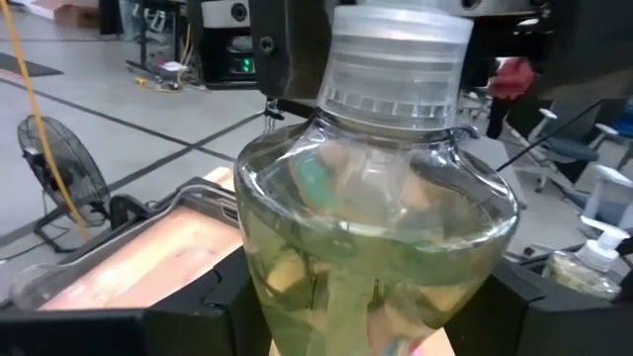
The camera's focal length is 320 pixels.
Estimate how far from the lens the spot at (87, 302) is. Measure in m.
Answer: Roughly 0.39 m.
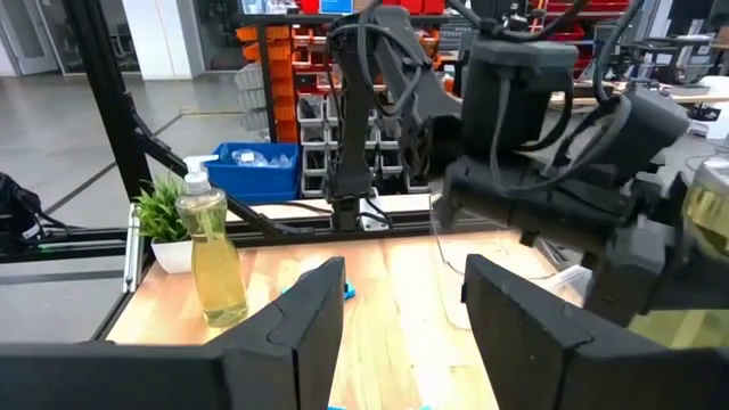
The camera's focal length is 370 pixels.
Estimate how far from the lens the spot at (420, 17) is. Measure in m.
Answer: Roughly 2.04 m.
